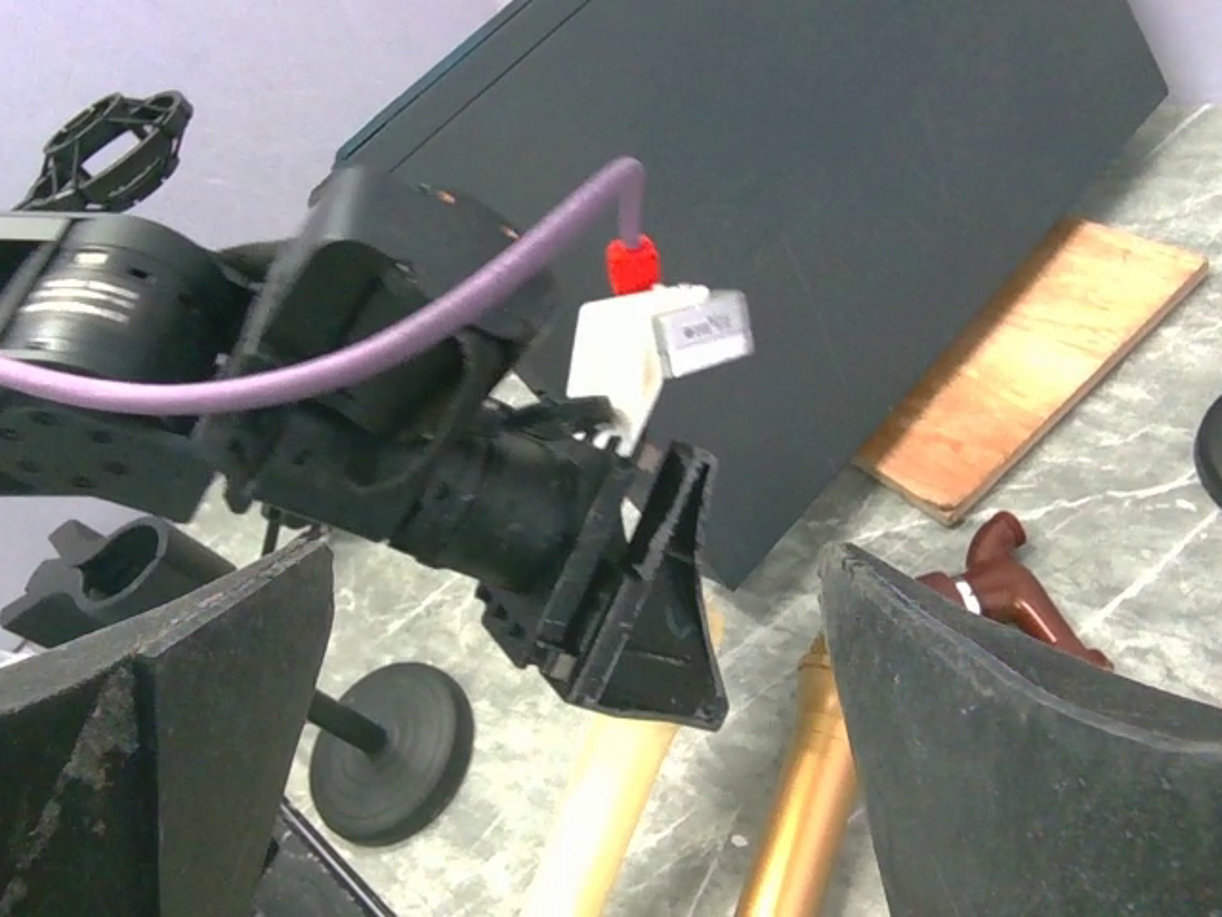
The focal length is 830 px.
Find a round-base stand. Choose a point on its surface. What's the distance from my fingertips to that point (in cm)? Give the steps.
Where the fingertips would meet: at (570, 559), depth: about 14.9 cm
Round-base stand: at (388, 765), depth: about 48.9 cm
Ahead = object depth - fingertip depth = 48.9 - 14.9 = 34.0 cm
Right of the fingertips: about -12.1 cm
Down from the fingertips: about 16.5 cm
Straight-line distance = sqrt(ahead^2 + right^2 + down^2) = sqrt(34.0^2 + (-12.1)^2 + 16.5^2) = 39.7 cm
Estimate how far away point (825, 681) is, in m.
0.39
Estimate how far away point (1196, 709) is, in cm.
7.5
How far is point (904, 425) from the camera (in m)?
0.49
